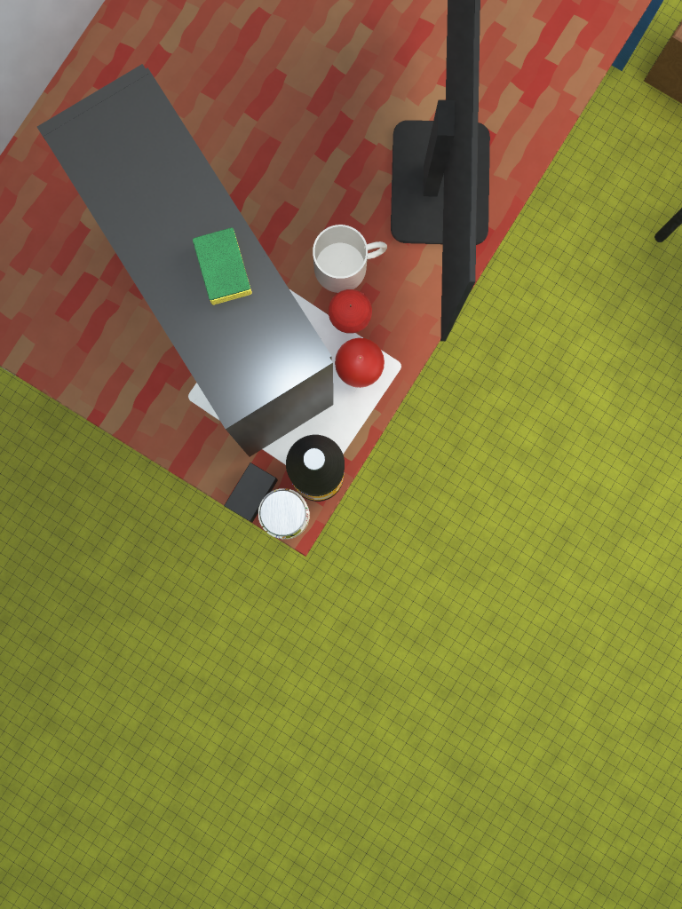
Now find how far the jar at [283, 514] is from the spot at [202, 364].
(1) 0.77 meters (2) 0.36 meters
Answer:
(2) 0.36 meters
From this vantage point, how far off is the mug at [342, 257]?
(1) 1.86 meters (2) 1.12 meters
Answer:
(1) 1.86 meters
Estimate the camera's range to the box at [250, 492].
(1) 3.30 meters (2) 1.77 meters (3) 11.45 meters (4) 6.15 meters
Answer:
(2) 1.77 meters
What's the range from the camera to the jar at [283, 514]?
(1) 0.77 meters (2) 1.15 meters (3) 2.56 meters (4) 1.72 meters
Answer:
(4) 1.72 meters
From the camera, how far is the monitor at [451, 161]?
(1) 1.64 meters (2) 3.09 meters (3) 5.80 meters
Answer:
(1) 1.64 meters
